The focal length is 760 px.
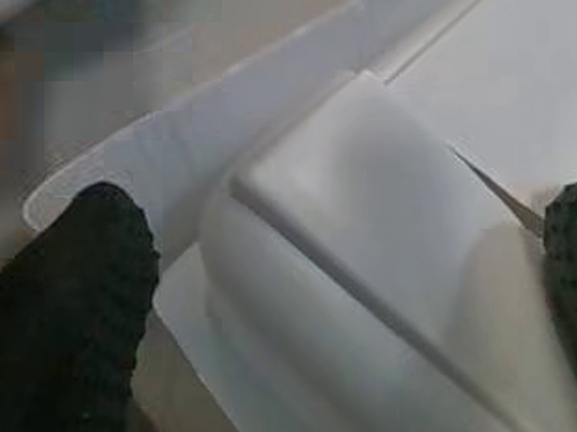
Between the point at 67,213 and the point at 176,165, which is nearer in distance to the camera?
the point at 67,213

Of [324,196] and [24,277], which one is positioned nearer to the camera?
[24,277]

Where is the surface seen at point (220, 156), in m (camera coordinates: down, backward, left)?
(-0.011, -0.131, 0.012)

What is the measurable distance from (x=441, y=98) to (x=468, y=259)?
1.62 inches

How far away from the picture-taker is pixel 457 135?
0.120m

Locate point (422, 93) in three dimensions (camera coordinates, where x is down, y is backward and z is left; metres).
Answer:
(-0.022, -0.130, -0.023)

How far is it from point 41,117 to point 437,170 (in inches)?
3.10

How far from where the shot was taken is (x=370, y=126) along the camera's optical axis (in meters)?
0.107

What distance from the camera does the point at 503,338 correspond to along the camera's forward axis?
0.290 feet

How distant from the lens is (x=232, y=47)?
0.148 metres

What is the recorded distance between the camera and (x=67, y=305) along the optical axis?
7.1cm

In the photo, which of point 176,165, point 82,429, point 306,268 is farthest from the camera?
point 176,165

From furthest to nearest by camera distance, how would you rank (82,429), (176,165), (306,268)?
(176,165), (306,268), (82,429)

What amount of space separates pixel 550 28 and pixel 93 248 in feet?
0.306

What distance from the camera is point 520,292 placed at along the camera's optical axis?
9.3 centimetres

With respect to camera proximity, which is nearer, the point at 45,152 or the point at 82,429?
the point at 82,429

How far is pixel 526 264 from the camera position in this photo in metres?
0.095

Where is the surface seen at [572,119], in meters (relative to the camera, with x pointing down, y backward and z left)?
(-0.015, -0.118, -0.045)

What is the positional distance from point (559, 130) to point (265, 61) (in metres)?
0.052

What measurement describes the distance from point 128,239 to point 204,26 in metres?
0.080

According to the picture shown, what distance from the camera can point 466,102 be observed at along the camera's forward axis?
4.90 inches

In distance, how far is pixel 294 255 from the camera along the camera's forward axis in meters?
0.095
